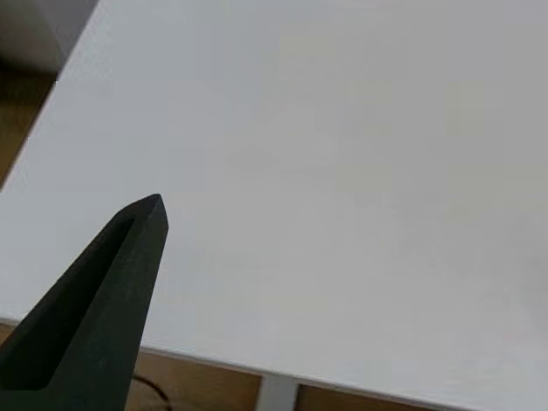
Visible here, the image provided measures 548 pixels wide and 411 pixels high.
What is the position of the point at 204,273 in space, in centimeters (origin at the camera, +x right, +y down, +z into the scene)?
(-3.9, 4.0, 33.3)

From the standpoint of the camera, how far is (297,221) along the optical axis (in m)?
0.345

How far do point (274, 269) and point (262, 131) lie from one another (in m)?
0.098

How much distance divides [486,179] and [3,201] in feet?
0.981

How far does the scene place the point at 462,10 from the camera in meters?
0.419

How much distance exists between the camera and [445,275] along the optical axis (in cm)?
32.1

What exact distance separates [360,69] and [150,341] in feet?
0.751

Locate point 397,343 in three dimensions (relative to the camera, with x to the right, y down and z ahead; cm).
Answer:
(6.9, 7.7, 30.4)

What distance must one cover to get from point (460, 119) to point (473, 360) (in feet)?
0.537

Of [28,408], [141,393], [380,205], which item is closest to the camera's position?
[28,408]

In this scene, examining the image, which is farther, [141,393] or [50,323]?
[141,393]

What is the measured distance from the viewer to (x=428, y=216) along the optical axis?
34.0cm

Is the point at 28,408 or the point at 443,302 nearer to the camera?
the point at 28,408

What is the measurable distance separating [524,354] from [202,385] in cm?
78.4

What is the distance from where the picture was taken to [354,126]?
1.231 feet

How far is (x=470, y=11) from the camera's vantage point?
418mm

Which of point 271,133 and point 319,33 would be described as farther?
point 319,33

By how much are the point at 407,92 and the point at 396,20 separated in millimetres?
66

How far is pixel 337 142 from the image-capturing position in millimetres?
370

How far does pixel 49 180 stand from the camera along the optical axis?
0.369m

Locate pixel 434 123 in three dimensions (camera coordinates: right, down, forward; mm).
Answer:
(108, -55, 372)

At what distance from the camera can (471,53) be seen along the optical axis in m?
0.399

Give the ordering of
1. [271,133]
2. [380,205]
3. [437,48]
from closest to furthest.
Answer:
[380,205], [271,133], [437,48]
